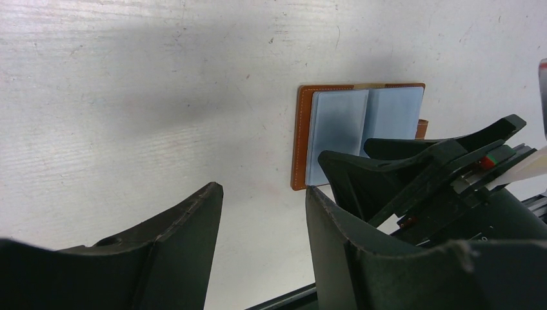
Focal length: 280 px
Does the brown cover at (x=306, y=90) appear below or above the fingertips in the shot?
above
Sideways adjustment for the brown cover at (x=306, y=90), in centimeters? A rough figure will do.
right by 3cm
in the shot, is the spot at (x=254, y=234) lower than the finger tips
yes
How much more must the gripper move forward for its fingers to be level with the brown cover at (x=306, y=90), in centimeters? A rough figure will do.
12cm
